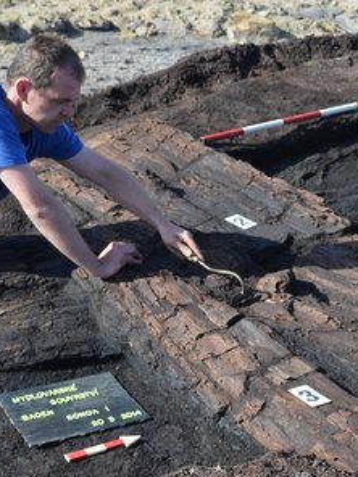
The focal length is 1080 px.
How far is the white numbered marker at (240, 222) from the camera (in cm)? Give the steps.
Opposite edges: (224, 219), (257, 224)
True span parallel to the image plane ~ 17.7 cm
Apparent span = sqrt((257 - 224)**2 + (224 - 219)**2) = 33 px
Depth = focal length * true span / apparent span = 1080 * 17.7 / 33 = 579.3 cm
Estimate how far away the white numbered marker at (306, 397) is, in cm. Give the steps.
Opposite edges: (288, 390), (330, 401)
True span parallel to the image plane ~ 17.4 cm
Apparent span = sqrt((330 - 288)**2 + (401 - 390)**2) = 43 px
Depth = focal length * true span / apparent span = 1080 * 17.4 / 43 = 437.0 cm
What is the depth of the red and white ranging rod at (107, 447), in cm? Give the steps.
Opposite edges: (64, 457), (142, 437)
True span parallel to the image plane ~ 30.6 cm
Apparent span = sqrt((142 - 64)**2 + (457 - 437)**2) = 81 px
Depth = focal length * true span / apparent span = 1080 * 30.6 / 81 = 408.0 cm
